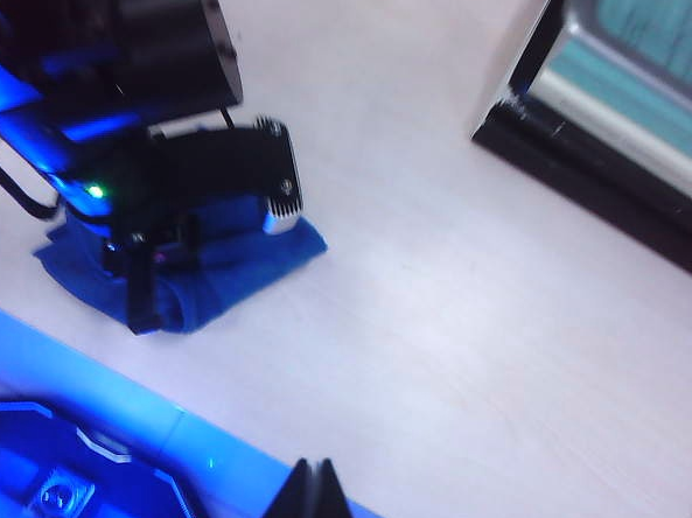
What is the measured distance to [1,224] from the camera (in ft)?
1.310

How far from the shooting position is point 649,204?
468 millimetres

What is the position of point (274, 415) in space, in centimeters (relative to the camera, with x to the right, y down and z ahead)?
(-5.3, 11.7, 39.8)

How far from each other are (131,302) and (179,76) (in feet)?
0.427

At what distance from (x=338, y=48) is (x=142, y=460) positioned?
0.879m

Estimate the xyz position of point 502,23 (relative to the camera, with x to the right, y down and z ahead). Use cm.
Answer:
(15.9, -23.9, 53.7)

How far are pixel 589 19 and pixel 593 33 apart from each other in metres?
0.013

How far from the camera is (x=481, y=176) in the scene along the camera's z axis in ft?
1.596

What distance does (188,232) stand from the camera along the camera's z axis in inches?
13.03

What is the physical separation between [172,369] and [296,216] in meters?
0.158

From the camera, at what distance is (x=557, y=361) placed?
0.452 m

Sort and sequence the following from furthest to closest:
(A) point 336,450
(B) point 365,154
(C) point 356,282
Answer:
1. (B) point 365,154
2. (C) point 356,282
3. (A) point 336,450

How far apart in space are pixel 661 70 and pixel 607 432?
0.300m

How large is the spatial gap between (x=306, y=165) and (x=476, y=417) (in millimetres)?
253

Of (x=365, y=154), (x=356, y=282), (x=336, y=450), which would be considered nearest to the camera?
(x=336, y=450)

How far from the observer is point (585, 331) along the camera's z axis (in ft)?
1.522

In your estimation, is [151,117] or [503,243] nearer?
[151,117]

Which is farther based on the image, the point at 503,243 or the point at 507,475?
the point at 503,243

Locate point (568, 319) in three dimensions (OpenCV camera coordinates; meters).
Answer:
(0.197, 0.053, 0.465)

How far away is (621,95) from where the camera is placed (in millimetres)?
427

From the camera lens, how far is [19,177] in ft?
1.340

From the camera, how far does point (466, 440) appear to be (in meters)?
0.420

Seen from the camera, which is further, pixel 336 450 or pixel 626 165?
pixel 626 165
